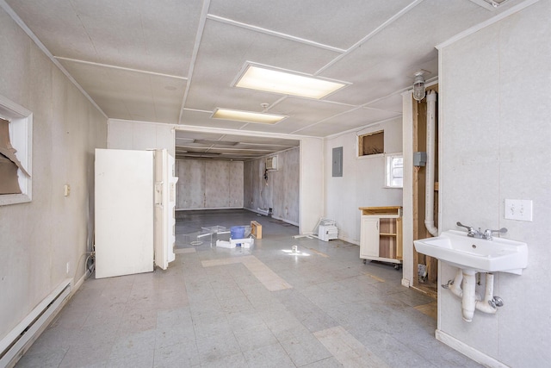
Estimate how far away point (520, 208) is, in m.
1.78
